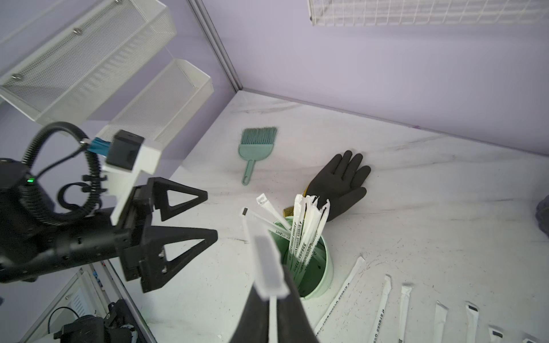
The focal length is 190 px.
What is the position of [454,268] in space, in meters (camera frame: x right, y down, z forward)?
(0.321, 0.164, 0.336)

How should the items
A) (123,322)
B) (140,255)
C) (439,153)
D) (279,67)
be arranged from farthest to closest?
1. (279,67)
2. (123,322)
3. (439,153)
4. (140,255)

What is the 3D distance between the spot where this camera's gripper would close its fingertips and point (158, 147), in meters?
0.19

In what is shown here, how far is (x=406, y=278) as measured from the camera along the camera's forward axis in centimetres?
35.0

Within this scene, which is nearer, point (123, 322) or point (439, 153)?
point (439, 153)

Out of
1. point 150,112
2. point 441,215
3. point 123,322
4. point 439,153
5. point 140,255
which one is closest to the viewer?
point 140,255

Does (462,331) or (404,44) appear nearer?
(462,331)

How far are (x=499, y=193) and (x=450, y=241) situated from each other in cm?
13.2

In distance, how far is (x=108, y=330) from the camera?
0.41 meters

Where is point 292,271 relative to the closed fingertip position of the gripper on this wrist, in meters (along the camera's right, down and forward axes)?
(0.039, 0.127, 0.257)

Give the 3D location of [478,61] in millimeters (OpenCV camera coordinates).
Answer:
(368, -175, 340)

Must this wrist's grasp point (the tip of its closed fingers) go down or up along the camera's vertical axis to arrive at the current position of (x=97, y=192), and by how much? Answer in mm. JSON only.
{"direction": "up", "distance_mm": 26}

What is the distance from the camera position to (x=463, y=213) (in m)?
0.37

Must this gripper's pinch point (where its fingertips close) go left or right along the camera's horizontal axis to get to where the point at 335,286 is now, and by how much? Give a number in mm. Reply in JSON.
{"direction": "right", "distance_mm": 126}

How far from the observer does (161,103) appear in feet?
1.91

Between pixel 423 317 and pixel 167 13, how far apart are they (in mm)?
726

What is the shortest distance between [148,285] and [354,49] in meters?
0.55

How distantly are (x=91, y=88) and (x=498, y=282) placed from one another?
2.555 feet

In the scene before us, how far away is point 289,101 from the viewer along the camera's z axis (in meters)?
0.67

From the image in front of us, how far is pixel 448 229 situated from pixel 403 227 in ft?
0.24

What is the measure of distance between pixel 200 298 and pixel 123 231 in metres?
0.33

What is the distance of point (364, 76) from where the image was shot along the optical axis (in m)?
0.48

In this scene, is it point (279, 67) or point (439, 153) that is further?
point (279, 67)

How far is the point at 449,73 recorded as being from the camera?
0.38 m

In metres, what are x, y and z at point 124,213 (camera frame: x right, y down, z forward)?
(-0.165, 0.049, 0.217)

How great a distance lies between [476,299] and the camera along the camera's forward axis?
0.31 meters

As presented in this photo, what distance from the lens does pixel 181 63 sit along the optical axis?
1.907 ft
